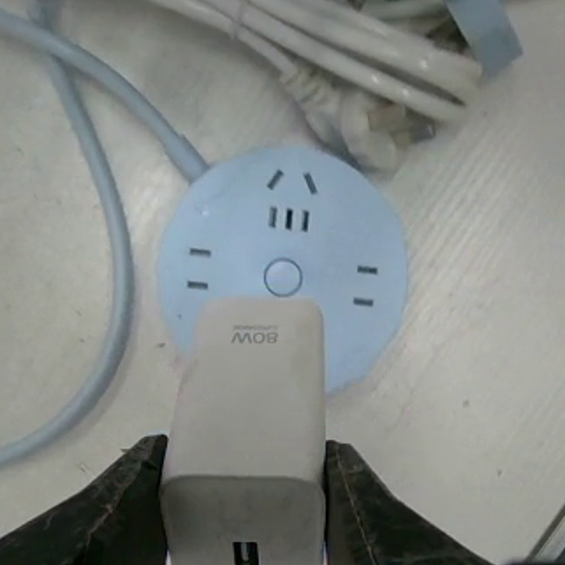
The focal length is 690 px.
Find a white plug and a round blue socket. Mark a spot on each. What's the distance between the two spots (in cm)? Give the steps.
White plug: at (242, 474), depth ≈ 12.6 cm
Round blue socket: at (280, 222), depth ≈ 26.8 cm
Gap in the image plane ≈ 7.8 cm
Depth gap = 26.8 − 12.6 = 14.2 cm
Distance = √(gap in the image plane² + depth gap²) = √(7.8² + 14.2²) = 16.2 cm
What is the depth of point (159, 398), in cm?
30.8
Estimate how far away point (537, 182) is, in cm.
29.7
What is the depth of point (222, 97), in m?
0.28
